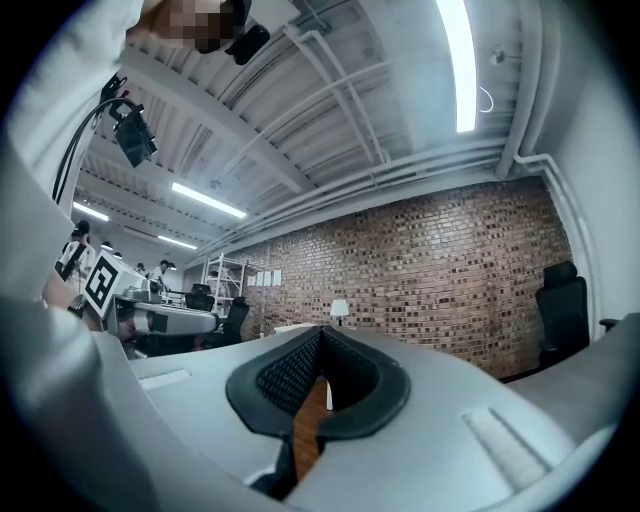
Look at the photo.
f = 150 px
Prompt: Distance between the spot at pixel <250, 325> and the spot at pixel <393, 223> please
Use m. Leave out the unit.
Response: 3.25

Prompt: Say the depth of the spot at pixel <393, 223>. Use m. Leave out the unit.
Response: 1.84

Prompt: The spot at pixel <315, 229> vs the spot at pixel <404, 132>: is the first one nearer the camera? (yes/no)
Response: No.

